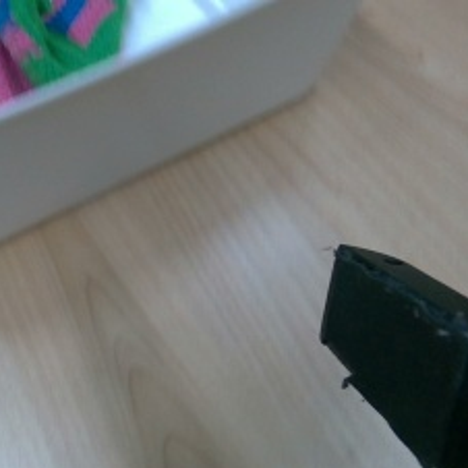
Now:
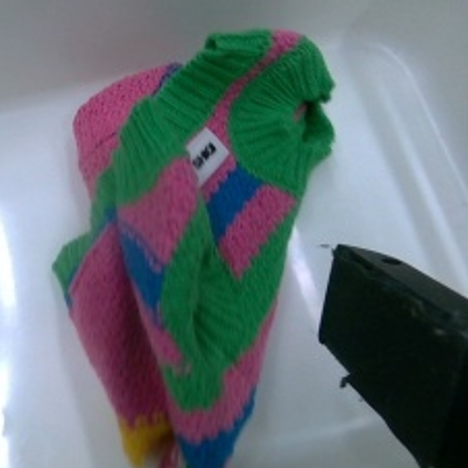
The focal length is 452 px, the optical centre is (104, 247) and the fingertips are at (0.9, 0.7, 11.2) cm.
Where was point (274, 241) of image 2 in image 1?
[103, 25]
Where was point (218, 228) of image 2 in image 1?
[65, 26]
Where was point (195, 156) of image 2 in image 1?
out of view
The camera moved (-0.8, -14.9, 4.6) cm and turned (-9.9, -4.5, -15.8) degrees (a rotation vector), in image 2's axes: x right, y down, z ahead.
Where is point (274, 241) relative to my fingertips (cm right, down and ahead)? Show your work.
Match in image 1: (103, 25)
Lens distortion: small
Without the rotation = (103, 25) rotated by (9.9, 4.5, 15.8) degrees = (219, -69)
Parallax in y = -69 − 241 = -310 px
Pixels from centre = -69 − 247 = -316 px
Depth = (focal length × move down − pixels from centre × move ahead) / parallax = (452 × (-14.9) − (-316) × 4.6) / (-310) = (-6734.8 − (-1453.6)) / (-310) = -5281.2 / (-310) = 17.0 cm
Right of the camera = (x − centre x) × depth / focal length = (274 − 104) × 17.0 / 452 = 6.4 cm
Down from the camera = (y − centre y) × depth / focal length = (241 − 247) × 17.0 / 452 = -0.2 cm
From the fingertips = (right, down, depth) − fingertips = (6.4, -0.2, 17.0) − (0.9, 0.7, 11.2) = (5.5, -0.9, 5.8) cm
Is that point where the fingertips would close? no
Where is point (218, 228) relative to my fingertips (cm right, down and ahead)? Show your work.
Match in image 1: (65, 26)
Lens distortion: small
Without the rotation = (65, 26) rotated by (9.9, 4.5, 15.8) degrees = (178, -78)
Parallax in y = -78 − 228 = -306 px
Pixels from centre = -78 − 247 = -325 px
Depth = (focal length × move down − pixels from centre × move ahead) / parallax = (452 × (-14.9) − (-325) × 4.6) / (-306) = (-6734.8 − (-1495)) / (-306) = -5239.8 / (-306) = 17.1 cm
Right of the camera = (x − centre x) × depth / focal length = (218 − 104) × 17.1 / 452 = 4.3 cm
Down from the camera = (y − centre y) × depth / focal length = (228 − 247) × 17.1 / 452 = -0.7 cm
From the fingertips = (right, down, depth) − fingertips = (4.3, -0.7, 17.1) − (0.9, 0.7, 11.2) = (3.4, -1.4, 5.9) cm
Is that point where the fingertips would close? no
